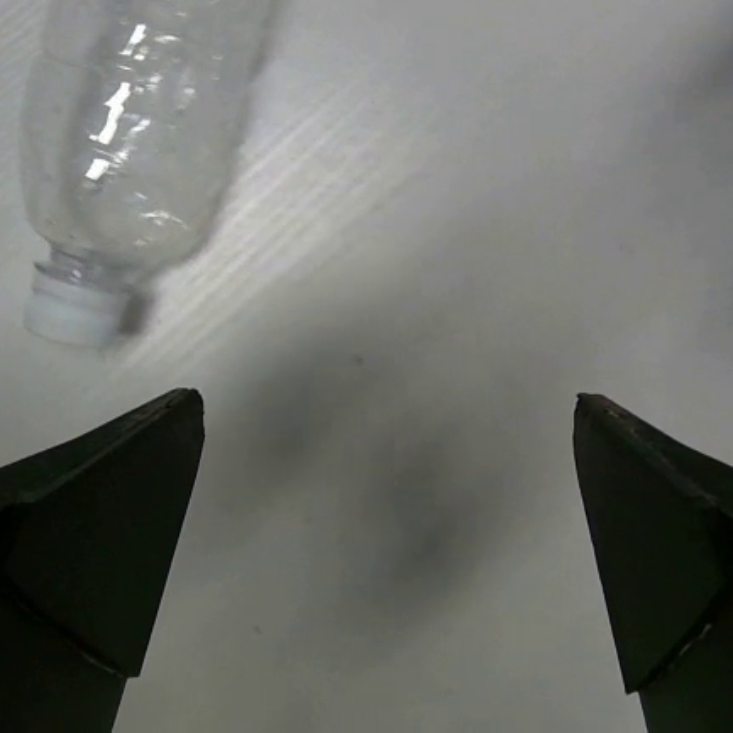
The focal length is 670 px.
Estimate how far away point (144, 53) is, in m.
0.22
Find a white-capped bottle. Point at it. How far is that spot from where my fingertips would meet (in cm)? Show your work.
Where the fingertips would meet: at (384, 408), depth: about 14.9 cm
White-capped bottle: at (156, 29), depth: about 22.6 cm
Forward = object depth - fingertip depth = 22.6 - 14.9 = 7.7 cm
Right of the fingertips: about -8.1 cm
Down from the fingertips: about -12.1 cm
Total distance = sqrt(forward^2 + right^2 + down^2) = sqrt(7.7^2 + (-8.1)^2 + (-12.1)^2) = 16.5 cm
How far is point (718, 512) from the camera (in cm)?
8.0
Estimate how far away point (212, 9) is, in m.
0.25
